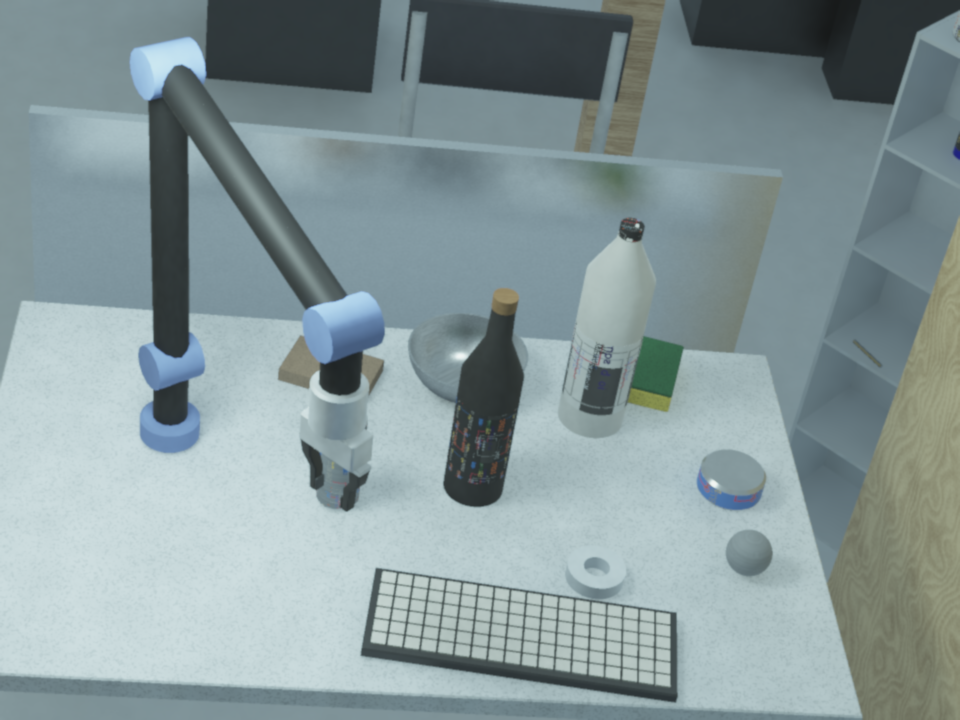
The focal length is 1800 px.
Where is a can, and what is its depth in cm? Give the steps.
Location: (731, 479)
Opposite edges: (699, 471), (763, 489)
Apparent size = √((763 - 699)² + (489 - 471)²) = 66 px
Physical size ≈ 8.3 cm
Depth = focal length · physical size / apparent size = 1800 · 8.3 / 66 = 226.4 cm
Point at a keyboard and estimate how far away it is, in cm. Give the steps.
Location: (522, 635)
Opposite edges: (368, 611), (676, 657)
Apparent size = √((676 - 368)² + (657 - 611)²) = 311 px
Physical size ≈ 35.5 cm
Depth = focal length · physical size / apparent size = 1800 · 35.5 / 311 = 205.5 cm
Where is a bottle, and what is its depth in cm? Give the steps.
Location: (608, 335)
Opposite edges: (576, 320), (643, 334)
Apparent size = √((643 - 576)² + (334 - 320)²) = 68 px
Physical size ≈ 8.7 cm
Depth = focal length · physical size / apparent size = 1800 · 8.7 / 68 = 230.3 cm
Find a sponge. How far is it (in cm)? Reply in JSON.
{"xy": [655, 374], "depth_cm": 242.0}
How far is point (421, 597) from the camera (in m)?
2.068
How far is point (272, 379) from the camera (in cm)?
235.9
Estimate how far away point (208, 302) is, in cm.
265.1
